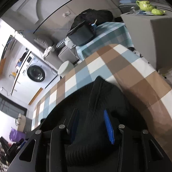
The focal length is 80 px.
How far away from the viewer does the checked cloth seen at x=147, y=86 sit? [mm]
Depth: 147 millimetres.
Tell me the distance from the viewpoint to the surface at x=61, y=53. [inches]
58.5 inches.
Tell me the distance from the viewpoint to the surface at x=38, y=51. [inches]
Roughly 61.3 inches.
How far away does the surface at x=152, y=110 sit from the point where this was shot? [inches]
Approximately 4.5 inches.
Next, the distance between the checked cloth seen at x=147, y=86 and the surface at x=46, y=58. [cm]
~171.0 centimetres
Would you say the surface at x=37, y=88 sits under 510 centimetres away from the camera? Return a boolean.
True
